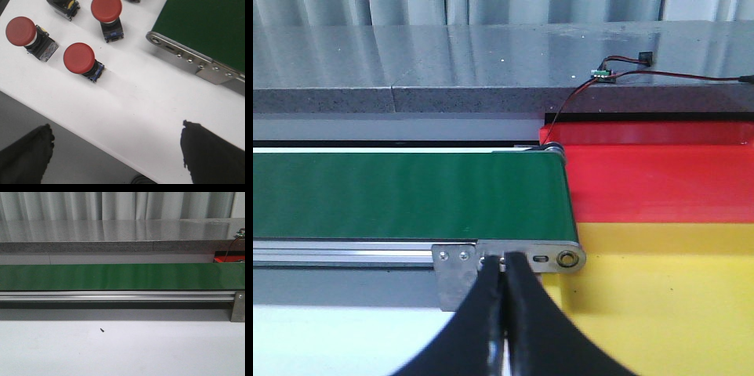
Input: The green belt near (207, 29) is the target. How far do I shift sideways and vertically to align?
Output: Right by 10.8 cm, up by 5.6 cm.
Input: After going 7 cm forward, am I still short of the green belt near (207, 29)?
Output: Yep.
